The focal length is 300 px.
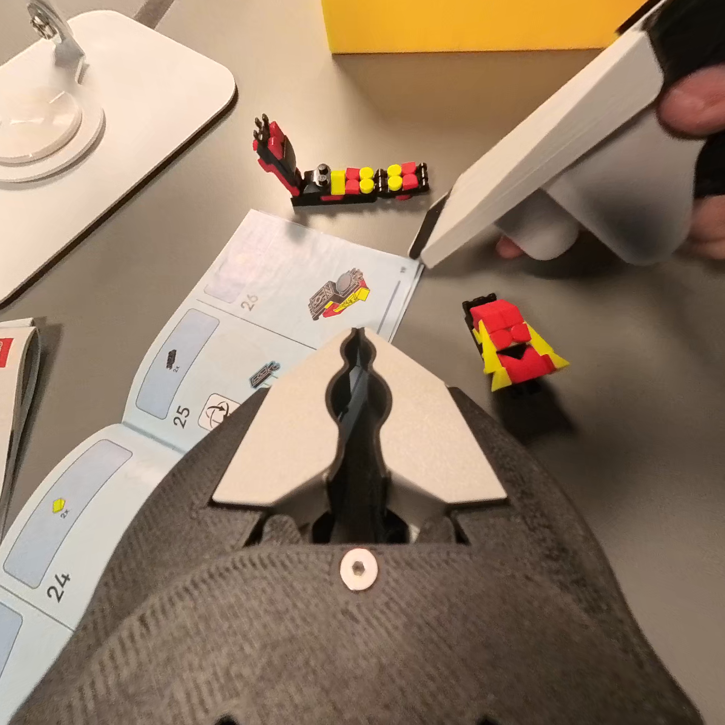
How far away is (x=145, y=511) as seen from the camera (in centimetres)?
6.2

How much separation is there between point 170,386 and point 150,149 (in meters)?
0.159

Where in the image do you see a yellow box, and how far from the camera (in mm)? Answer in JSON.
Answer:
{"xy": [471, 23], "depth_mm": 196}

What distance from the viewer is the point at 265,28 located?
0.748ft

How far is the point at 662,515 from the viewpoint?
12.7 centimetres

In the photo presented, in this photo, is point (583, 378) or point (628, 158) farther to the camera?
point (583, 378)

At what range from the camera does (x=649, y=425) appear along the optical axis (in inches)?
5.40

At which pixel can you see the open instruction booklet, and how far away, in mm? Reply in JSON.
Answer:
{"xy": [274, 286], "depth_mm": 164}

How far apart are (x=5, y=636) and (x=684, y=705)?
0.642 ft

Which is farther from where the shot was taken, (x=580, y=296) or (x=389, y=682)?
(x=580, y=296)

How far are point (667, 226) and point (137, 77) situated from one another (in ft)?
1.043

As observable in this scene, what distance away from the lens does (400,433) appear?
0.264 ft

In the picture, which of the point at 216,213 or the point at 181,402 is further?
the point at 216,213

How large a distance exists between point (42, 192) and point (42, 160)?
2.0 cm

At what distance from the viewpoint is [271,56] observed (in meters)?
0.219

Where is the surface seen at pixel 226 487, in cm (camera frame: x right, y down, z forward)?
(-3.0, 2.7, 6.7)

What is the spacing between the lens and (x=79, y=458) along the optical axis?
128mm

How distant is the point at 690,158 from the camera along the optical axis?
84 mm

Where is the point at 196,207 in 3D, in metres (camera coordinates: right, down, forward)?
(-0.100, -0.093, 0.182)
